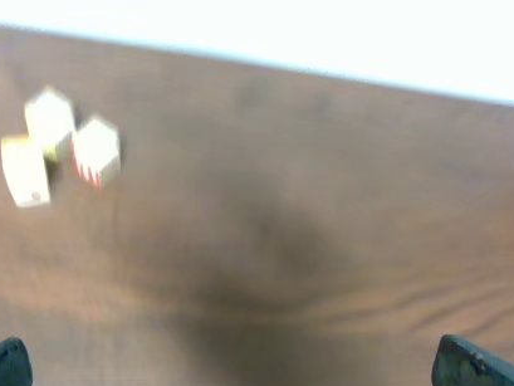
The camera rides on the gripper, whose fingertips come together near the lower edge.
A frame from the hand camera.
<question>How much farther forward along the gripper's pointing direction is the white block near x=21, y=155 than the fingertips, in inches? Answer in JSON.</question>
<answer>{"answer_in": 11.1}</answer>
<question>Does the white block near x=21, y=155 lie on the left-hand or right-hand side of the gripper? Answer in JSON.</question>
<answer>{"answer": "left"}</answer>
